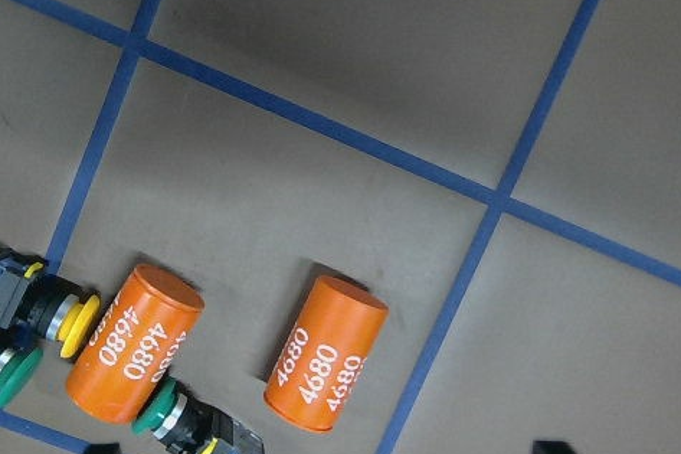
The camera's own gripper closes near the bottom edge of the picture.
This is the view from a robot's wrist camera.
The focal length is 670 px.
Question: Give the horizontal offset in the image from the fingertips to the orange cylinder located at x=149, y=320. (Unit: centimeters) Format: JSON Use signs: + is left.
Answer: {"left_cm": 8.4}

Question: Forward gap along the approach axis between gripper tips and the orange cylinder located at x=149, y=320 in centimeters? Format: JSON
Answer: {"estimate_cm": 19.8}

